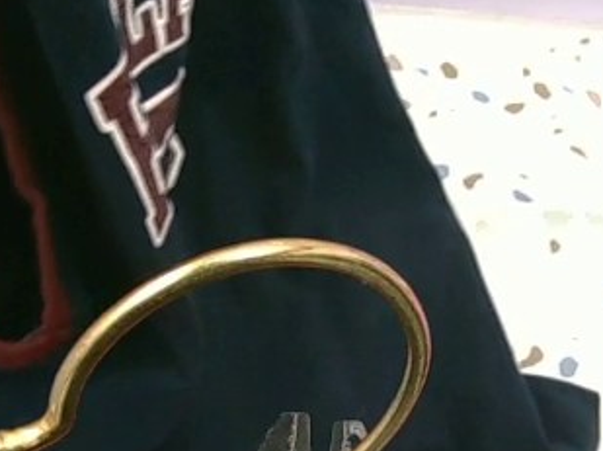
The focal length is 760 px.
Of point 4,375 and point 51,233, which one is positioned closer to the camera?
point 51,233

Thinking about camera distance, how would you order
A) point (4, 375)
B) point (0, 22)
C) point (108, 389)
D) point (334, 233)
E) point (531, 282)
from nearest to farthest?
point (0, 22) < point (108, 389) < point (4, 375) < point (334, 233) < point (531, 282)

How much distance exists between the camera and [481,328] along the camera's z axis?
15.82 inches

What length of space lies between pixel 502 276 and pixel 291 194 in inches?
5.90

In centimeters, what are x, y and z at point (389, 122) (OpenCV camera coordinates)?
(5.2, -6.0, 45.3)

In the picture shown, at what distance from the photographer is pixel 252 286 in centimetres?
41.5

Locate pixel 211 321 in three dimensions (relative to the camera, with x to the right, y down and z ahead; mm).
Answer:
(-46, 50, 392)

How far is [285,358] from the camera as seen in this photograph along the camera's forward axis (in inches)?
15.44

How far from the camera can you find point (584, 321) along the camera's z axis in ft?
1.50

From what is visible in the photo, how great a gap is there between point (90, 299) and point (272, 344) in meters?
0.14

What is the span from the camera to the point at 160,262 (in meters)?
0.25

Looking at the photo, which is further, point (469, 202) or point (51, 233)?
point (469, 202)

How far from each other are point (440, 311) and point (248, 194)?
4.79 inches

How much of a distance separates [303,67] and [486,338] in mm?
171

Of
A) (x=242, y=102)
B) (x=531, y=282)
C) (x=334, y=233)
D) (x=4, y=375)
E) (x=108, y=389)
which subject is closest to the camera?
(x=108, y=389)

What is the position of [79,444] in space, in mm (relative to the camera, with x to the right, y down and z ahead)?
(-87, 86, 297)

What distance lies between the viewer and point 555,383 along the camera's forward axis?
419mm

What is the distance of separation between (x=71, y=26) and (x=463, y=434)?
0.871ft

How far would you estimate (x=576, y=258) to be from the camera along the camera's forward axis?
1.591ft

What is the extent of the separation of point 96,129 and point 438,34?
435 mm

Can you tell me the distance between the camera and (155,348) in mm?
284

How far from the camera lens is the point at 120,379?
29.5 cm

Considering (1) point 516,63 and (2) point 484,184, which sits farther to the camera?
(1) point 516,63
